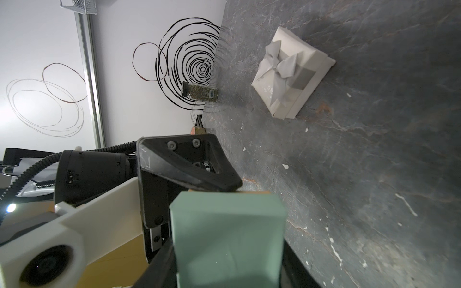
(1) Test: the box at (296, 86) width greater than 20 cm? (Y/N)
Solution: N.
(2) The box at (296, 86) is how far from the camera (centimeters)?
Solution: Roughly 17.3 cm.
